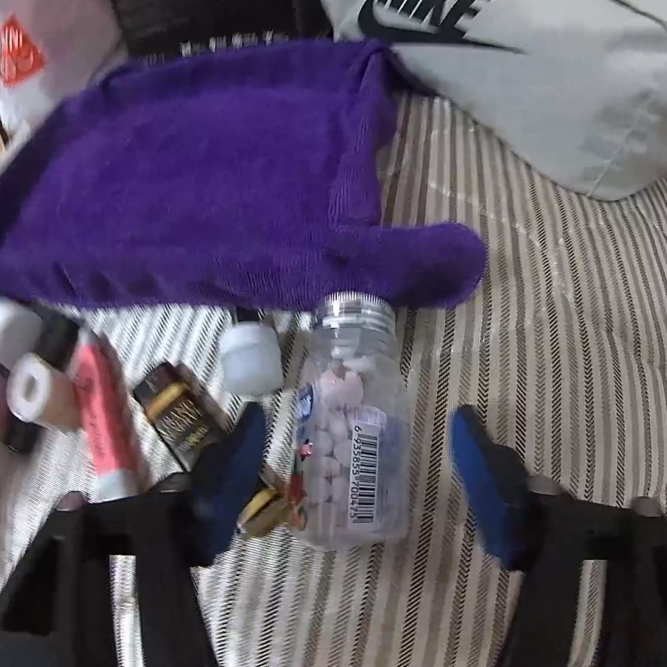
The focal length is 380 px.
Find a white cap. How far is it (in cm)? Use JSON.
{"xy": [251, 361], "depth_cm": 13.0}
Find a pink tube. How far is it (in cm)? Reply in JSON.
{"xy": [104, 419], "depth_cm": 12.7}
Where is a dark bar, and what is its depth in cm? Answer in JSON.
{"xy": [183, 407], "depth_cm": 13.2}
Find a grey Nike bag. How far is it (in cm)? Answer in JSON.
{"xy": [564, 53], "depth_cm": 12.7}
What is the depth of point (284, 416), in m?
0.139
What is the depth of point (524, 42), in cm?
13.9
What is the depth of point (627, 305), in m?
0.152
